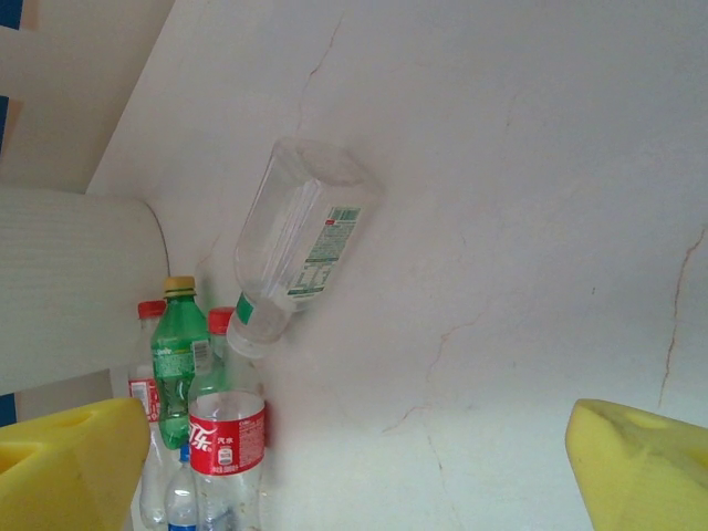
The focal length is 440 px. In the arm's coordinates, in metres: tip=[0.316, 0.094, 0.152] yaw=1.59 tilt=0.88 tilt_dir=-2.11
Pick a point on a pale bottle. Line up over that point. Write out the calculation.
Pale bottle: pixel (293, 237)
Going straight down, the gripper lands at: (585, 333)
Error right in the picture ~ -0.143 m
Error up in the picture ~ 0.044 m
Picture right, in the arm's axes = (cos(yaw), sin(yaw)) = (cos(1.59), sin(1.59)) = (-0.019, 1.000)
Picture up, in the arm's axes = (-sin(yaw), cos(yaw)) = (-1.000, -0.019)
Move = error right * picture right + error up * picture up = -0.143 * (-0.019, 1.000) + 0.044 * (-1.000, -0.019) = (-0.041, -0.144) m
Goal = tip + move = (0.316, 0.094) + (-0.041, -0.144) = (0.275, -0.050) m
Distance to move = sqrt((-0.041)**2 + (-0.144)**2) = 0.150 m
Lined up before moving (within 0.02 m)? 0.150 >= 0.02, so no
